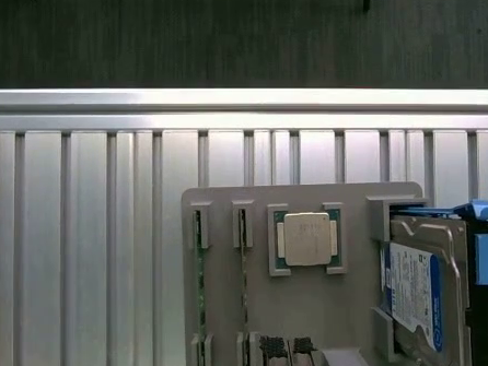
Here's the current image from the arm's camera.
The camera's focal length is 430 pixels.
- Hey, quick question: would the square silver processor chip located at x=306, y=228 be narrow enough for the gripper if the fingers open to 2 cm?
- No
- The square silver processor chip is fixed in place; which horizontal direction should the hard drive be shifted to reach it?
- Left
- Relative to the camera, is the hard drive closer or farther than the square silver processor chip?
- Closer
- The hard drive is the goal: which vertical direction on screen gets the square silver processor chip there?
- Down
